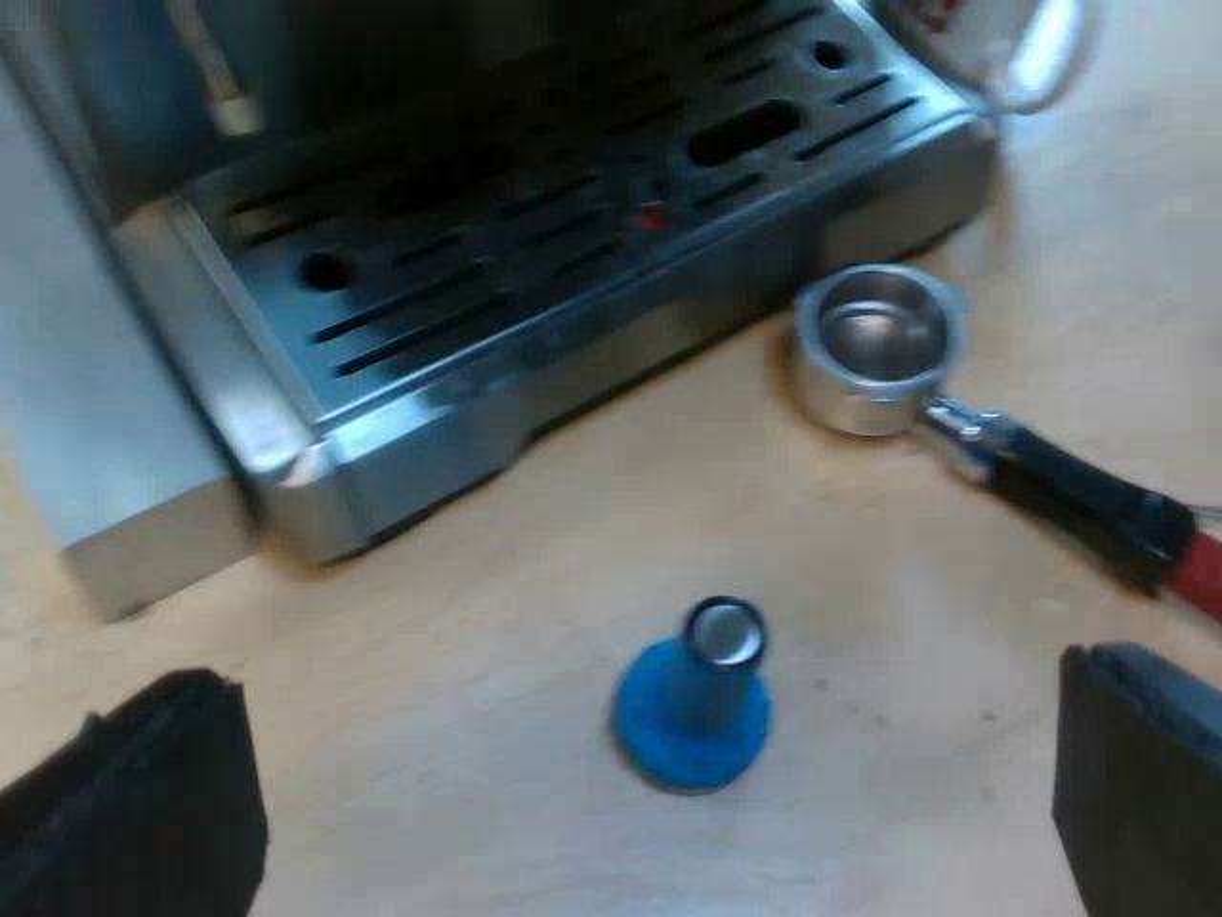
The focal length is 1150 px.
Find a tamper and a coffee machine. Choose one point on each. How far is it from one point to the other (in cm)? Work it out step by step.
Tamper: at (692, 698), depth ≈ 33.8 cm
Coffee machine: at (535, 249), depth ≈ 40.3 cm
Difference in the image plane ≈ 15.3 cm
Depth difference = 40.3 - 33.8 = 6.5 cm
Straight-line distance = √(difference in the image plane² + depth difference²) = √(15.3² + 6.5²) = 16.6 cm
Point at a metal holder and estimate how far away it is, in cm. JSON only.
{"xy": [875, 344], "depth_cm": 44.2}
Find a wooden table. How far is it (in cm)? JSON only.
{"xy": [478, 574], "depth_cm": 39.9}
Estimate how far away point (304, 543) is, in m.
0.37
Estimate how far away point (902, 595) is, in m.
0.41
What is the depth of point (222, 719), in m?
0.11
